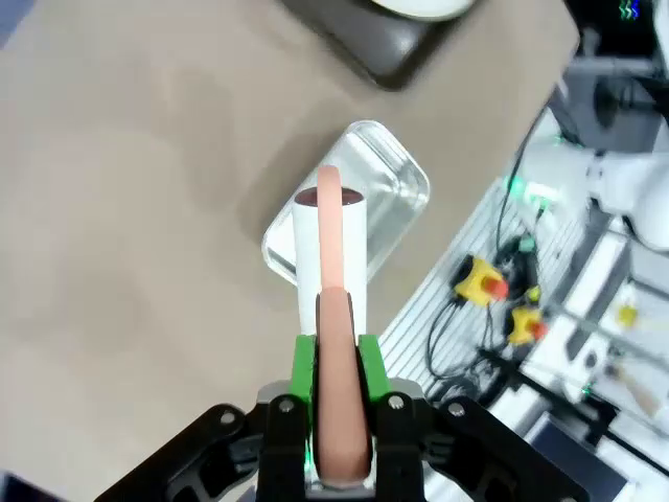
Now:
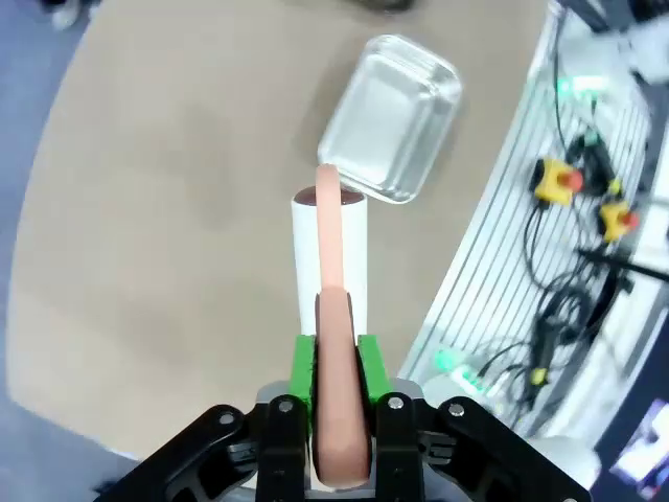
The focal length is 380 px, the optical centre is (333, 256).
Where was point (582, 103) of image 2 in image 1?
[529, 206]
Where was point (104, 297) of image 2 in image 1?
out of view
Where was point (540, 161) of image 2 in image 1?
[470, 257]
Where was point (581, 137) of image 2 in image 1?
[517, 239]
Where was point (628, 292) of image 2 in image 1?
[514, 390]
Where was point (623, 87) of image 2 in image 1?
[574, 202]
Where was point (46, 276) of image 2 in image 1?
out of view
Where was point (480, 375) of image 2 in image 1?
hidden
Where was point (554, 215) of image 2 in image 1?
[465, 311]
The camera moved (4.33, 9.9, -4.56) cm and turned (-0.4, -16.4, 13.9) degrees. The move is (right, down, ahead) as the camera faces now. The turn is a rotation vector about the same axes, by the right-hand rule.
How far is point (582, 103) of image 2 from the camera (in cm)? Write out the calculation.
Same point in image 1: (529, 206)
Lens distortion: too large to triangulate
Estimated depth ≈ 65.3 cm
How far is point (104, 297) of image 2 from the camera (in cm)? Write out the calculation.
Same point in image 1: out of view, so can't triangulate
Estimated depth ≈ 44.0 cm
